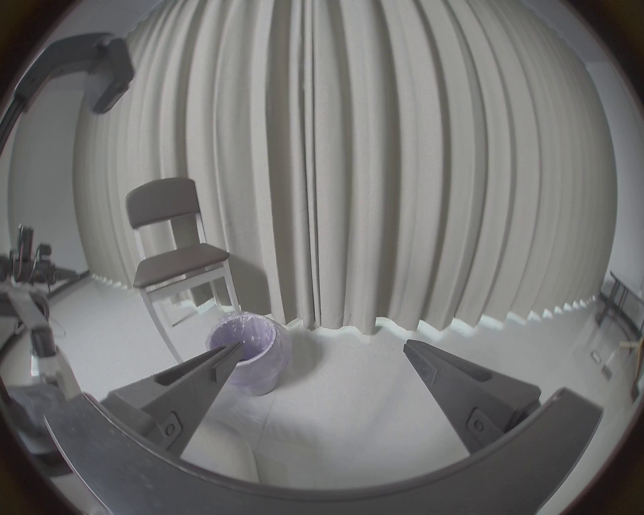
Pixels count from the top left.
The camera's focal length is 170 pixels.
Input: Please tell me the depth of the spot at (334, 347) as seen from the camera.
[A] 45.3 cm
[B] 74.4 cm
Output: B
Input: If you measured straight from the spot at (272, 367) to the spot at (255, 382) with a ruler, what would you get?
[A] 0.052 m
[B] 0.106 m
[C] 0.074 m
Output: C
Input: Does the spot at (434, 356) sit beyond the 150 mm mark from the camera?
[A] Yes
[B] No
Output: B
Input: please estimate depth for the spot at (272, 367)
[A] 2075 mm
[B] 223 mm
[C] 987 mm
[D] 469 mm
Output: D
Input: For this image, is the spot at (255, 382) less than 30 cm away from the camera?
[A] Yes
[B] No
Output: B
